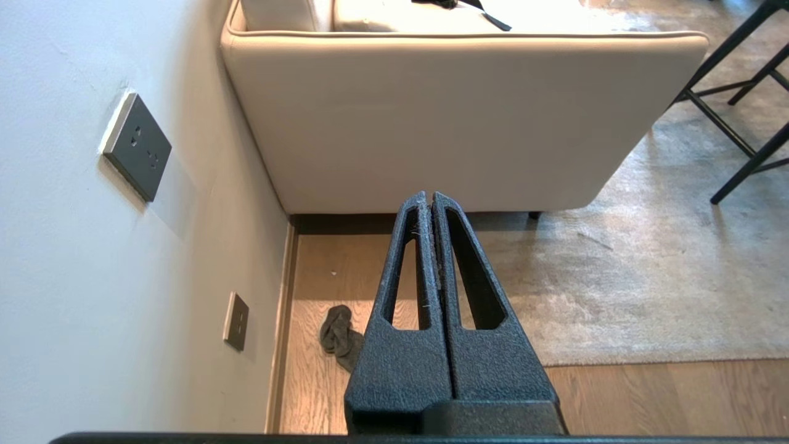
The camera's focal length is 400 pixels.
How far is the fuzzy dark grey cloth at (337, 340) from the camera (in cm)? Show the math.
Physical size: about 10.1 cm
Endpoints: (323, 348), (356, 331)
Apparent size = sqrt((356 - 323)^2 + (348 - 331)^2) = 37 px
Distance from the camera = focal length * physical size / apparent size = 400 * 10.1 / 37 = 109.2 cm
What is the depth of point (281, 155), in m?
0.871
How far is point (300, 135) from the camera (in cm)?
81.7
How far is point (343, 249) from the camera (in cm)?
121.9
